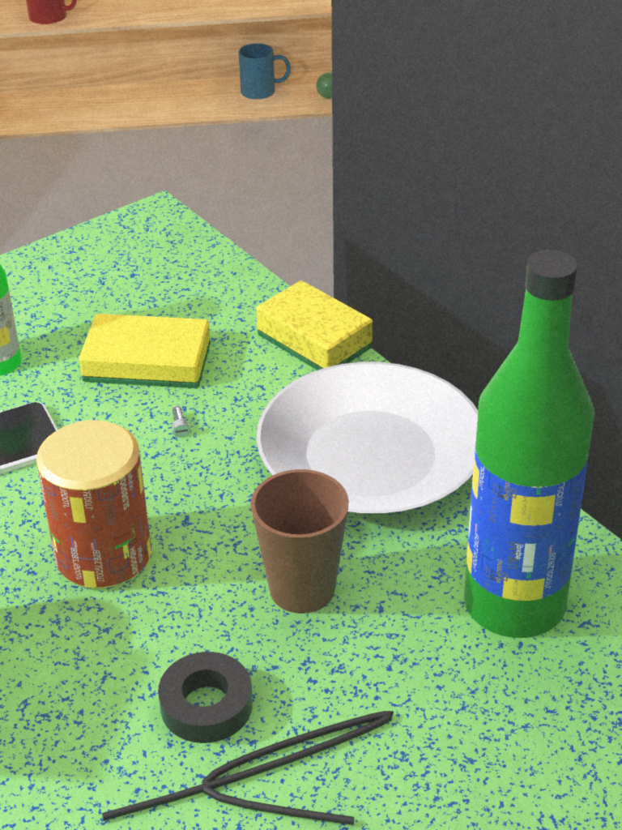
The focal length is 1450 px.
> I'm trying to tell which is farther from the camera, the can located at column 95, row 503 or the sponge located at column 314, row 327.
Looks like the sponge.
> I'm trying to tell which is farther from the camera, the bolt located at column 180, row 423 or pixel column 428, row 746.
Looks like the bolt located at column 180, row 423.
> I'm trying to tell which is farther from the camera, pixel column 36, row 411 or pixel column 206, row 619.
Looks like pixel column 36, row 411.
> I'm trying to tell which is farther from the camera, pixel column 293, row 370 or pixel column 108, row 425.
Looks like pixel column 293, row 370.
